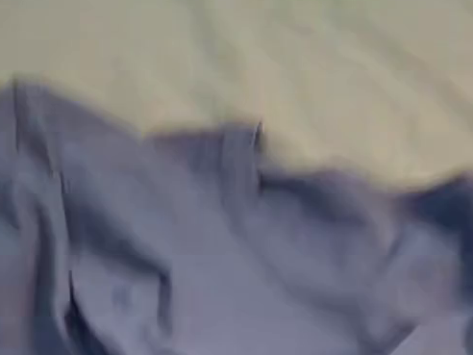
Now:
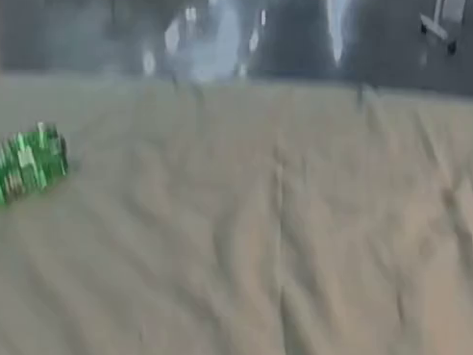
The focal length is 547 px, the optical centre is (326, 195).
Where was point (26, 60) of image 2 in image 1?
out of view
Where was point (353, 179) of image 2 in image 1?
out of view
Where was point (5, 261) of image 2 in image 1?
[348, 25]
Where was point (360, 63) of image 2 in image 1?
out of view
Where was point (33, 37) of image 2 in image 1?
out of view
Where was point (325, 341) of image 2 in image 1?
out of view
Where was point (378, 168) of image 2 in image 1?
out of view
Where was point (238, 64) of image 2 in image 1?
out of view
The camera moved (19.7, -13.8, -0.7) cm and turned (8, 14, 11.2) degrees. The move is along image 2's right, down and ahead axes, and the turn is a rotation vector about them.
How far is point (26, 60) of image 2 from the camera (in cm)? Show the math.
Same point in image 1: out of view, so can't triangulate
Depth ~ 249.4 cm
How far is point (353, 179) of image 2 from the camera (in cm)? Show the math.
Same point in image 1: out of view, so can't triangulate
Depth ~ 68.2 cm
